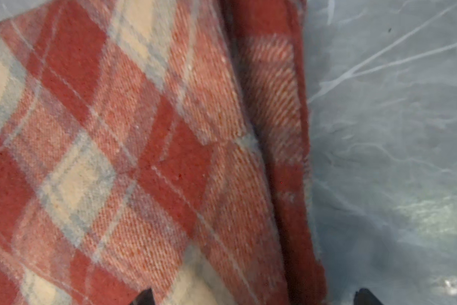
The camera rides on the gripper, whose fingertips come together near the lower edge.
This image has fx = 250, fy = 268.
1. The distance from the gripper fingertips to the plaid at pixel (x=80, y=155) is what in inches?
4.3 inches
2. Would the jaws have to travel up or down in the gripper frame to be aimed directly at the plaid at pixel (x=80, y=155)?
up
